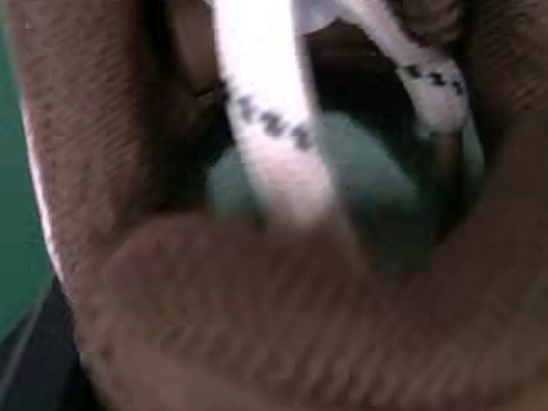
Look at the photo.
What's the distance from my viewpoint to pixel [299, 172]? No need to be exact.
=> around 0.06m
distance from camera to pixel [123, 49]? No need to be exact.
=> around 0.07m
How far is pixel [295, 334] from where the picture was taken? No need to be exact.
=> around 0.05m
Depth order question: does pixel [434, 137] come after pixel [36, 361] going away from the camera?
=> yes
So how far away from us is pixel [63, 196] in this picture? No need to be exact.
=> around 0.06m
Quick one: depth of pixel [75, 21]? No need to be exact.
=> around 0.07m
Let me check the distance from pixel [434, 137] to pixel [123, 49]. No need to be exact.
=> around 0.04m
